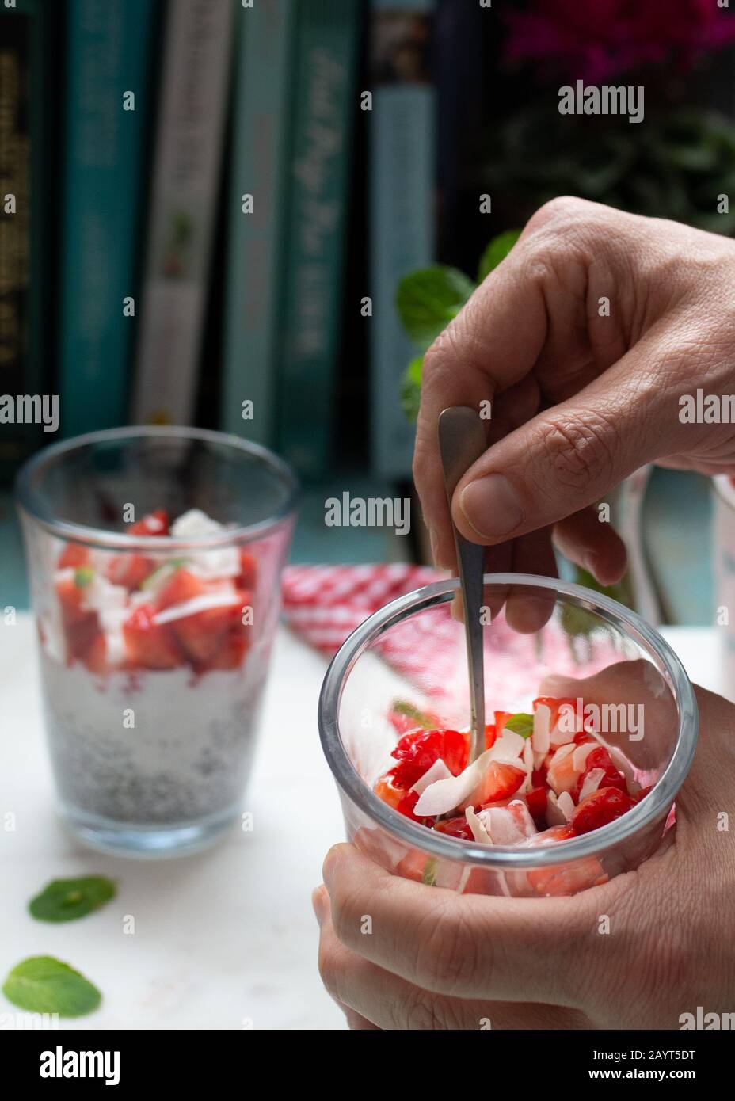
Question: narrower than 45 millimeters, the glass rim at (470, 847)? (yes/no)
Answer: No

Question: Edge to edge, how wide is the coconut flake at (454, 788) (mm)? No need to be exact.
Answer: The width across the coconut flake at (454, 788) works out to 6 millimeters.

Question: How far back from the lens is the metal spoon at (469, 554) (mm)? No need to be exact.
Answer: The metal spoon at (469, 554) has a depth from the camera of 456 millimeters.

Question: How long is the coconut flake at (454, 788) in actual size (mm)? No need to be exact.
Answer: From one end to the other, the coconut flake at (454, 788) is roughly 22 millimeters.

